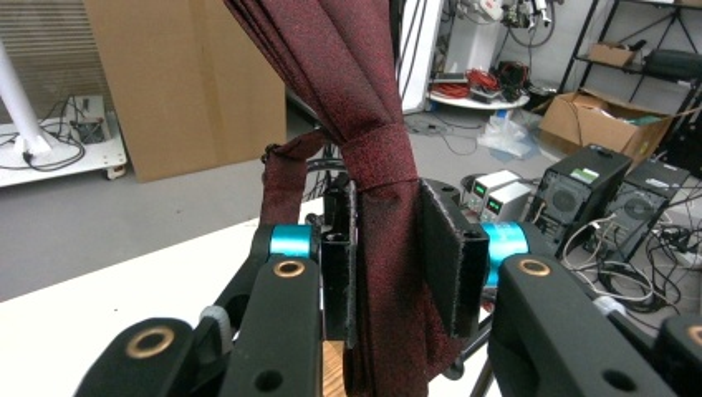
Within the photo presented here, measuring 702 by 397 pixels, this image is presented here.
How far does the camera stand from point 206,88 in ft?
5.230

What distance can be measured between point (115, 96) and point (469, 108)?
2325 mm

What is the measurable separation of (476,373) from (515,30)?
323.7 cm

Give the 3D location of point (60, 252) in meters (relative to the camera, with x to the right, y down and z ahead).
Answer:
(-1.042, 0.197, 1.279)

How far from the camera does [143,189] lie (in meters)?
1.625

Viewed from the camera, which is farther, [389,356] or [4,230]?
[4,230]

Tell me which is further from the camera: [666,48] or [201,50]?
[666,48]

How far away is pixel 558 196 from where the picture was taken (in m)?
1.285

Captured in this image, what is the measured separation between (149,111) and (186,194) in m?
0.383

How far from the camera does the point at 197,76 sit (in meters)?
1.548

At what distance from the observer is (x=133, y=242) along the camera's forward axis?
53.08 inches

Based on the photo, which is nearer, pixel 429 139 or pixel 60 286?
pixel 60 286

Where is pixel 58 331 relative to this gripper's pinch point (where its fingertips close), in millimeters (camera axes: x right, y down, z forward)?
(-276, 116, 214)

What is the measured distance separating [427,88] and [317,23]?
2.701m

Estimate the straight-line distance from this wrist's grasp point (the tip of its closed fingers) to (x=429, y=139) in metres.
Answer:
2.254

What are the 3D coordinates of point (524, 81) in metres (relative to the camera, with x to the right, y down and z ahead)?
(1.342, -0.899, 2.780)

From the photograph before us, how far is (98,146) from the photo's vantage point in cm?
170.9

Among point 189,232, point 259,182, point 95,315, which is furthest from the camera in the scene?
point 259,182

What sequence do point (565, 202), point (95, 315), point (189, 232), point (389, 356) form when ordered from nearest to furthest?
point (389, 356)
point (95, 315)
point (565, 202)
point (189, 232)

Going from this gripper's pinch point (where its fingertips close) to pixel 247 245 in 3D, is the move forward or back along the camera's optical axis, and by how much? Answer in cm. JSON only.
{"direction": "forward", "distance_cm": 33.4}

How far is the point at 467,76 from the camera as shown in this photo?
8.605 feet

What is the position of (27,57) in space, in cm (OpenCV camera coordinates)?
(-167.0, -72.5, 184.7)

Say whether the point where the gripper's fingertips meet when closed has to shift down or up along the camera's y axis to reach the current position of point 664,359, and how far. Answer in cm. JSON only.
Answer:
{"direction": "down", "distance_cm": 1.9}

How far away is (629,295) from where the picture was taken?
127.3 centimetres

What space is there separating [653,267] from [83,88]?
2918 millimetres

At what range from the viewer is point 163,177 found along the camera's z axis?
67.11 inches

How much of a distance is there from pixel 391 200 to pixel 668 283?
173.9cm
